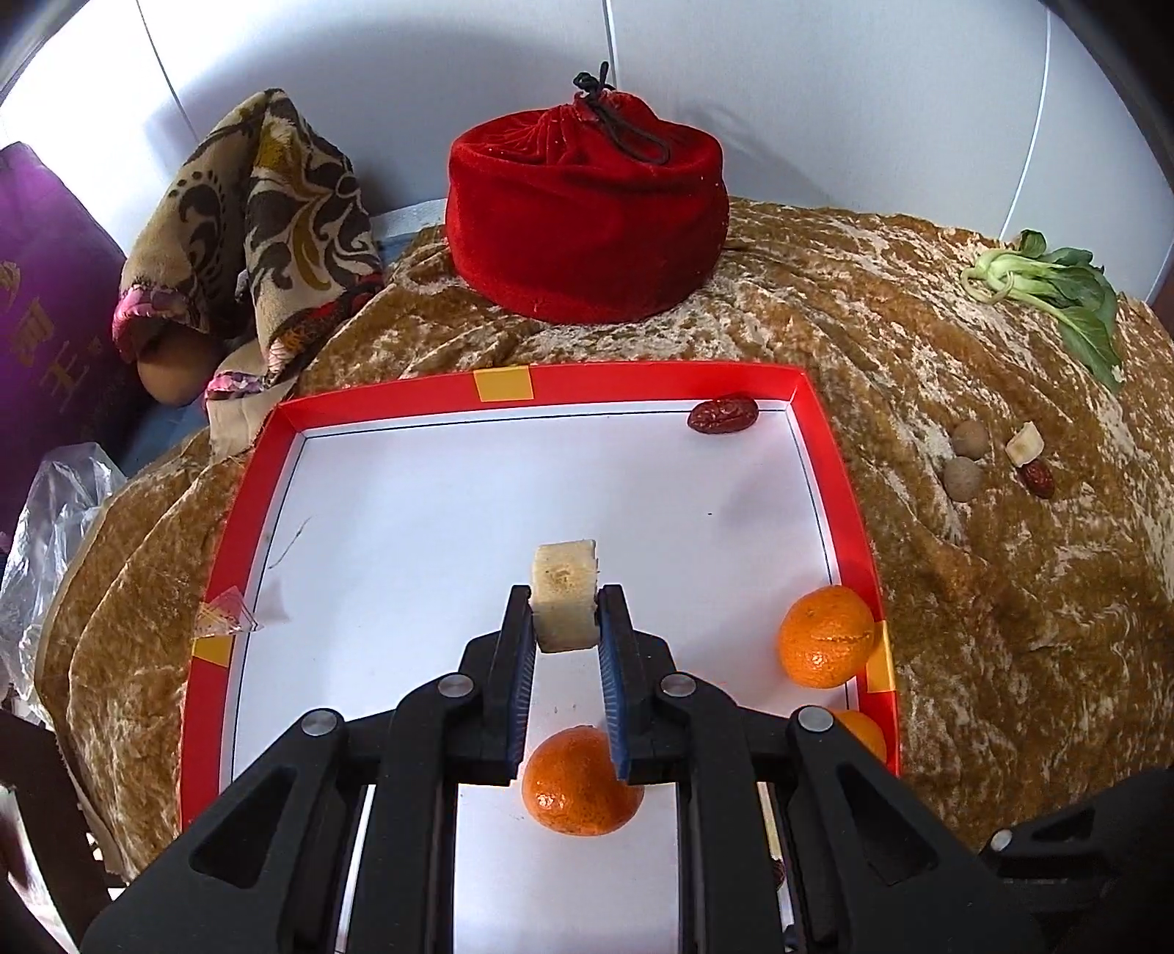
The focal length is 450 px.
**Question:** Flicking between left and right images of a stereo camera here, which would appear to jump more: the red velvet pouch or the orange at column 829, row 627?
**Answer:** the orange

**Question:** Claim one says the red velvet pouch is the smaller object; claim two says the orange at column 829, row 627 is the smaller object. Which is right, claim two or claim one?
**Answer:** claim two

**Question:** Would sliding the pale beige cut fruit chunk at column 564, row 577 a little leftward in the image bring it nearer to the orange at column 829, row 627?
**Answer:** no

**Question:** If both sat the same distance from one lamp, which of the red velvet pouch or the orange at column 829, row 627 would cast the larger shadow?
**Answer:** the red velvet pouch

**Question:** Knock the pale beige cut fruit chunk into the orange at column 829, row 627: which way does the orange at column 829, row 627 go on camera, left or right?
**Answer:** right

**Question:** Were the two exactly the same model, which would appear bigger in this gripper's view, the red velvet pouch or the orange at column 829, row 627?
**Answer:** the orange

